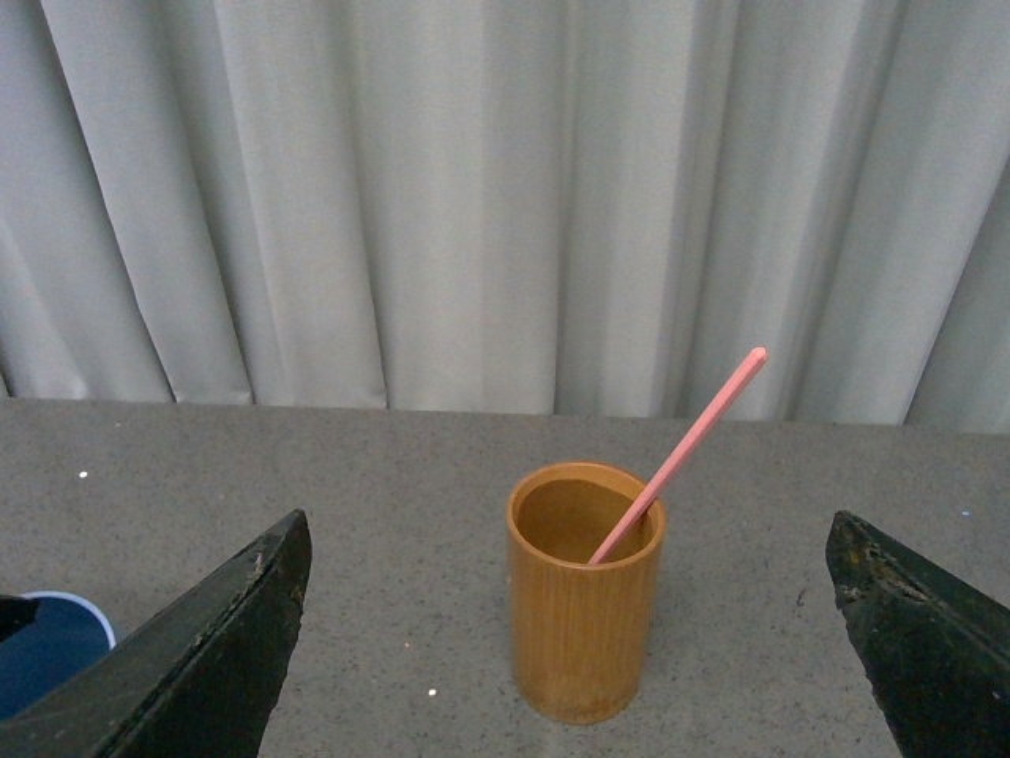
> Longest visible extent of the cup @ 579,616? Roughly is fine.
My estimate is 149 mm.
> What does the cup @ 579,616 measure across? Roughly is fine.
Just about 74 mm.
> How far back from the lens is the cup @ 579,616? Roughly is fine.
310 mm from the camera.
